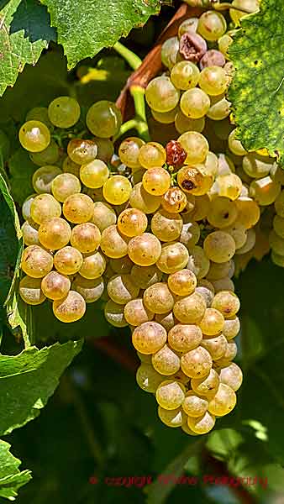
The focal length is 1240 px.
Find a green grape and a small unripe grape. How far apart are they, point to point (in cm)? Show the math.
Green grape: at (103, 119), depth ~ 48.2 cm
Small unripe grape: at (184, 337), depth ~ 46.5 cm
Difference in the image plane ~ 8.9 cm
Depth difference = 48.2 - 46.5 = 1.7 cm
Total distance = sqrt(difference in the image plane**2 + depth difference**2) = sqrt(8.9**2 + 1.7**2) = 9.1 cm
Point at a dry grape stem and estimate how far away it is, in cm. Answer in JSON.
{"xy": [154, 58], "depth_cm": 50.7}
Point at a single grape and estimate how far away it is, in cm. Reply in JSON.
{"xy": [64, 112], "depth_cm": 48.1}
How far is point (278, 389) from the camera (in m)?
0.659
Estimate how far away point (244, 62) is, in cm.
45.9
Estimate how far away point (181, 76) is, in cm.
48.1
